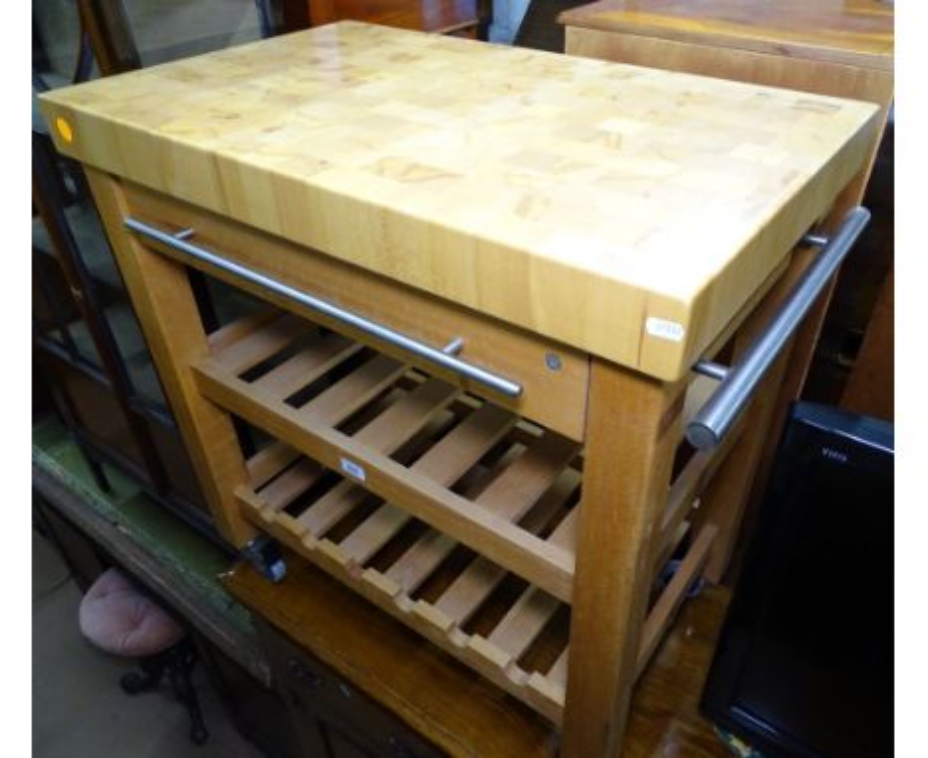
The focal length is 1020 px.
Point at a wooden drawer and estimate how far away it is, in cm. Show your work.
Pixel: (391, 310)
Opposite edges: (125, 195), (585, 401)
Size in the image = sqrt((585 - 125)^2 + (401 - 195)^2) = 504 px
Physical size ≈ 49.4 cm
Distance from the camera = focal length * physical size / size in the image = 1020 * 49.4 / 504 = 100.0 cm
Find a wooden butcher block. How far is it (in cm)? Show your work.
Pixel: (488, 171)
Opposite edges: (42, 106), (815, 219)
Size in the image = sqrt((815 - 42)^2 + (219 - 106)^2) = 781 px
Physical size ≈ 75.7 cm
Distance from the camera = focal length * physical size / size in the image = 1020 * 75.7 / 781 = 98.9 cm
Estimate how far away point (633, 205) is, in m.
0.909
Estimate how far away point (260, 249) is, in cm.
110.9
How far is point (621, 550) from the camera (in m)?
0.987
